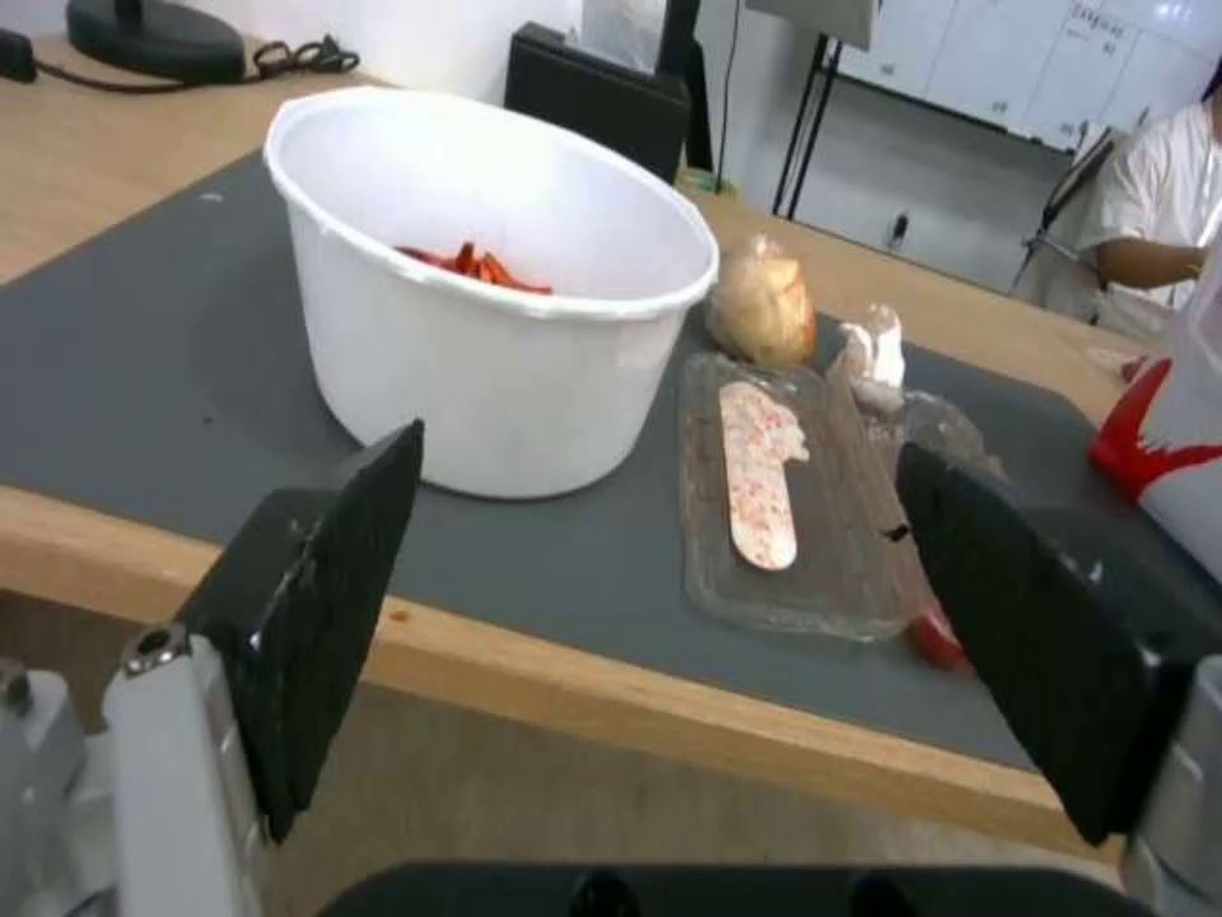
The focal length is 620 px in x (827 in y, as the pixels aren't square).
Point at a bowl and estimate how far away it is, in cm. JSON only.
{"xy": [532, 386], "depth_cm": 26.2}
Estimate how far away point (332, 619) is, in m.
0.091
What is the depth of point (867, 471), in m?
0.387
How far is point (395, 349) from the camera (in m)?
0.250
